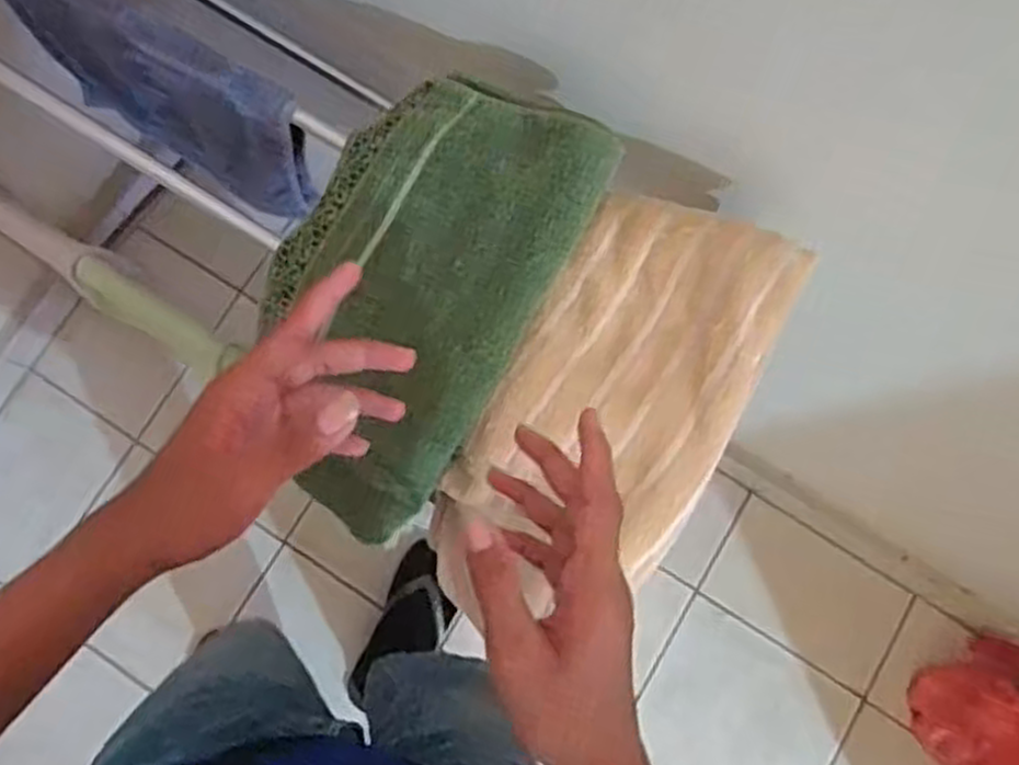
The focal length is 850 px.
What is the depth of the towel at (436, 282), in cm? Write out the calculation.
Edges: (591, 118), (354, 537)
Real size ≈ 34.7 cm
Apparent size = √((591 − 354)² + (537 − 118)²) = 481 px
Distance from the camera = focal length × real size / apparent size = 850 × 34.7 / 481 = 61.3 cm
